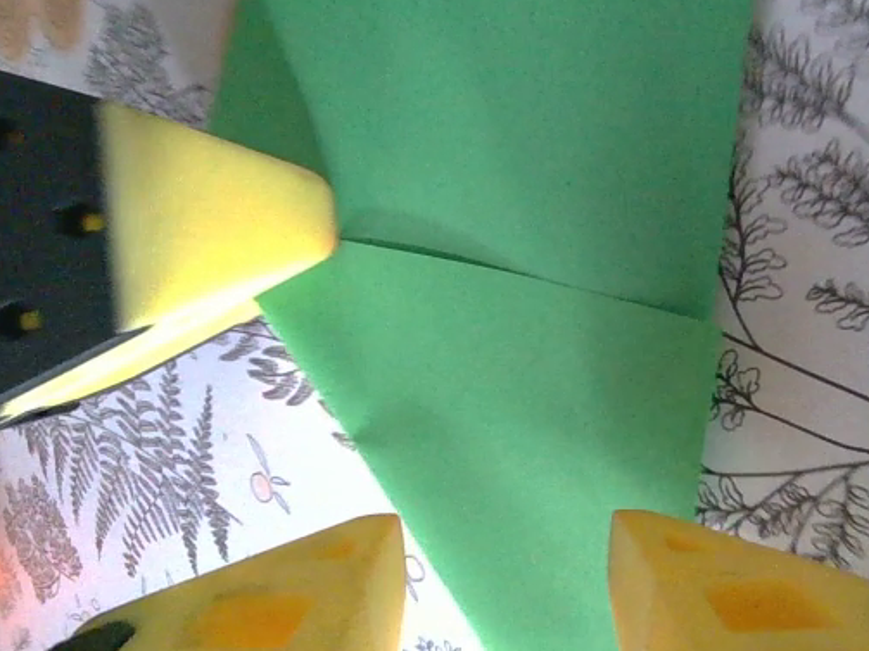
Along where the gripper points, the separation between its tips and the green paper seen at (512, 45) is 1.9 in.
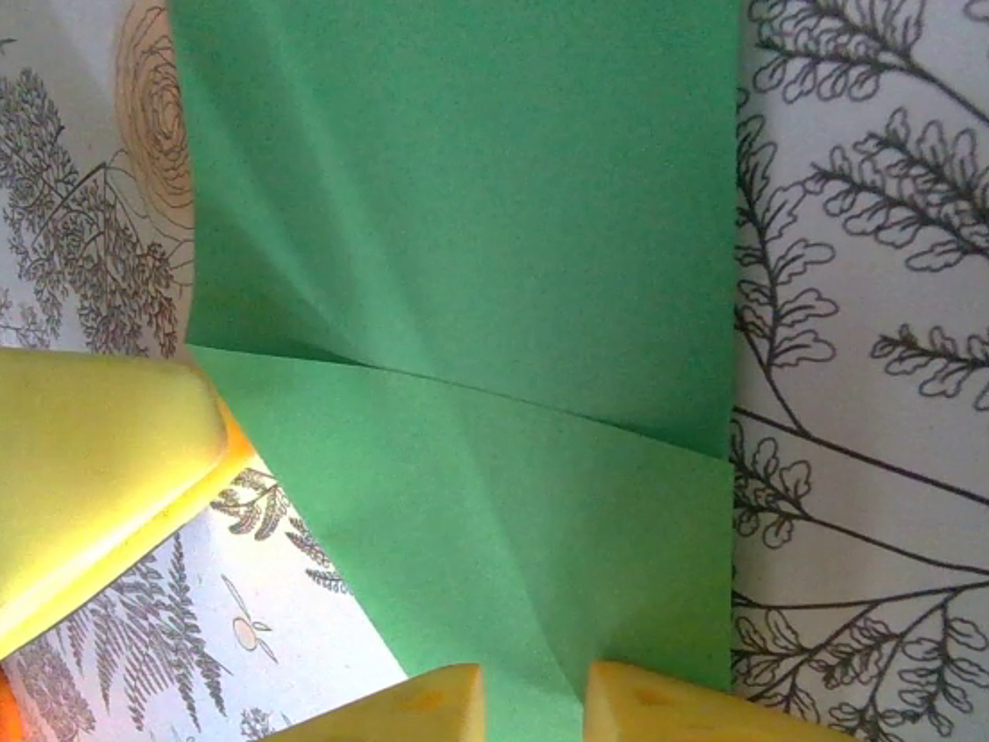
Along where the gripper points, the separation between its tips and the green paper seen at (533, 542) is 0.3 in.
